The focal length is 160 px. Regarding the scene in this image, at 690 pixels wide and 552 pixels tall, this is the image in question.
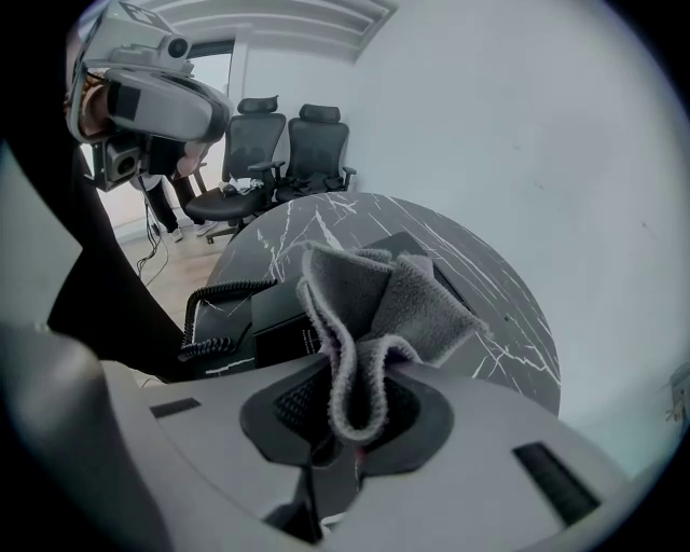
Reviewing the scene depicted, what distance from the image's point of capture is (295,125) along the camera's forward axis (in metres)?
1.070

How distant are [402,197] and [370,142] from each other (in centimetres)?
57.5

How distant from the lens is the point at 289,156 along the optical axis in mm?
1216

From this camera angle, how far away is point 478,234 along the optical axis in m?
0.537

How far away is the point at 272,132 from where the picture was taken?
0.914 meters

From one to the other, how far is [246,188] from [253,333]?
1.294 meters

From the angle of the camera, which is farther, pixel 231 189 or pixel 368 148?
pixel 368 148

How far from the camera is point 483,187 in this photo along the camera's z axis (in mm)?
477

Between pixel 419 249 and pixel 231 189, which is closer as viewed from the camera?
pixel 419 249

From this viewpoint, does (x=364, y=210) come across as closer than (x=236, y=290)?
No

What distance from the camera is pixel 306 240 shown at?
29.3cm

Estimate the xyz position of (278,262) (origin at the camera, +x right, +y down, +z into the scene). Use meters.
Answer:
(-0.110, -0.018, 0.243)

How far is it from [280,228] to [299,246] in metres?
0.070

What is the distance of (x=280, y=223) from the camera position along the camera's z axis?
31.7 cm

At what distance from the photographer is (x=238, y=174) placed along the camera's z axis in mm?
1035

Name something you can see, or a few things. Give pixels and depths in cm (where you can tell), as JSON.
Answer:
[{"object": "cloth", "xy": [377, 306]}, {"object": "phone", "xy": [270, 322], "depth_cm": 14.2}]

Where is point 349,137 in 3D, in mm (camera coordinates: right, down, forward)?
(8, -1228, 1215)

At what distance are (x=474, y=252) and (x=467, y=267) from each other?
0.118m
